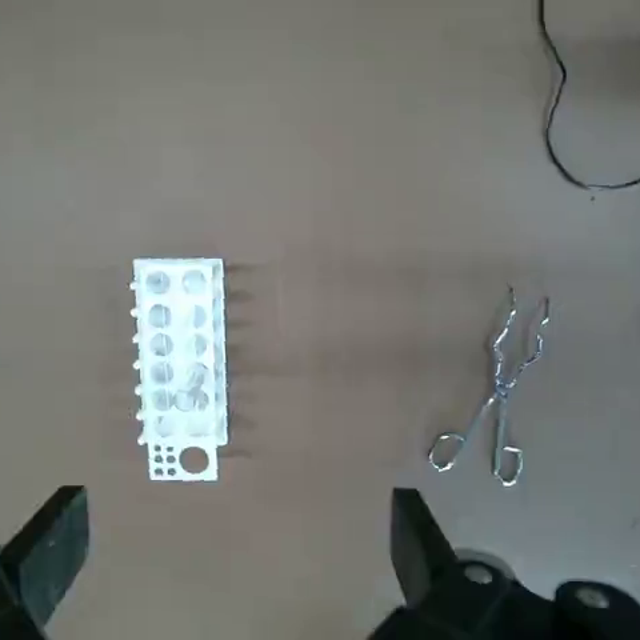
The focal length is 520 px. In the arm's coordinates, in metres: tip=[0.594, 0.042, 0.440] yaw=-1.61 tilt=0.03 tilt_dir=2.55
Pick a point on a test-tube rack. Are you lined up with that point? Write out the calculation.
Test-tube rack: at (179, 368)
Spot straight below the gripper: (276, 311)
Error right in the picture ≈ -0.093 m
Error up in the picture ≈ -0.045 m
Picture right, in the arm's axes = (cos(yaw), sin(yaw)) = (cos(-1.61), sin(-1.61)) = (-0.039, -0.999)
Picture up, in the arm's axes = (-sin(yaw), cos(yaw)) = (0.999, -0.039)
Move = error right * picture right + error up * picture up = -0.093 * (-0.039, -0.999) + (-0.045) * (0.999, -0.039) = (-0.041, 0.095) m
Goal = tip + move = (0.594, 0.042) + (-0.041, 0.095) = (0.553, 0.137) m
Length of the move = sqrt((-0.041)^2 + 0.095^2) = 0.103 m
Lined up (within 0.02 m)? 0.103 >= 0.02, so no
